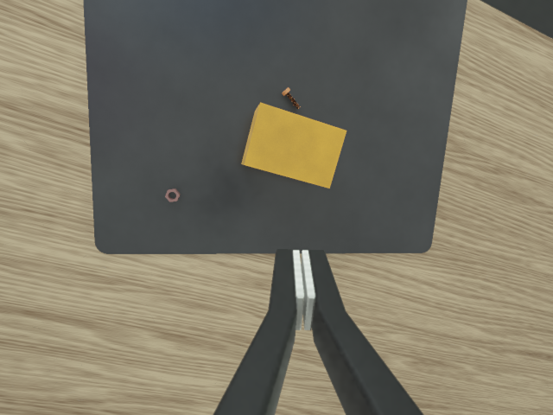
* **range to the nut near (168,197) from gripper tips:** 23.3 centimeters
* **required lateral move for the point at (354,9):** Right
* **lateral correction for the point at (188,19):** Left 9.8 centimeters
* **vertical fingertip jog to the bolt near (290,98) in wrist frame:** Up 3.1 centimeters
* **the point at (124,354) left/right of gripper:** Left
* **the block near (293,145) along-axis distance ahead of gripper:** 18.4 centimeters
